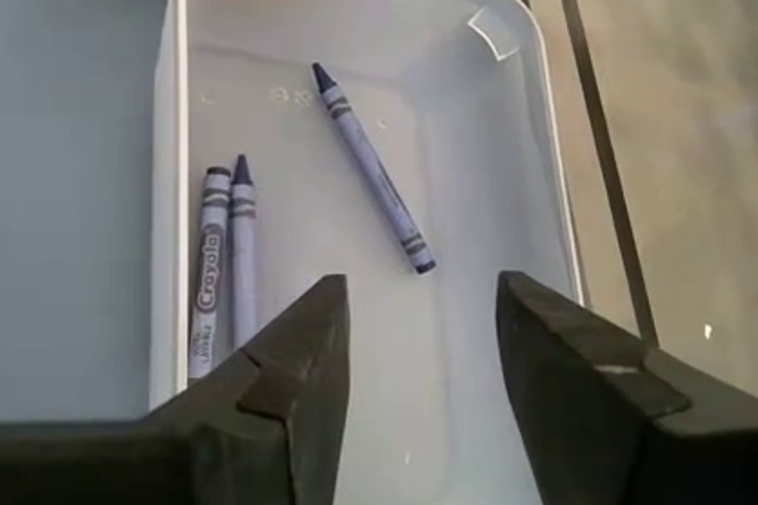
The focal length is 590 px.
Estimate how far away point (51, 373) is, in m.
0.168
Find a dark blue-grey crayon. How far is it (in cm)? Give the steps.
Location: (331, 91)
Edge pixels: (315, 63), (426, 269)
Apparent size = √((426 − 315)² + (269 − 63)²) = 234 px
Real size ≈ 9.1 cm
Depth = focal length × real size / apparent size = 590 × 9.1 / 234 = 22.9 cm
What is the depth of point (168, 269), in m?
0.163
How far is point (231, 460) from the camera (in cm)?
4.6
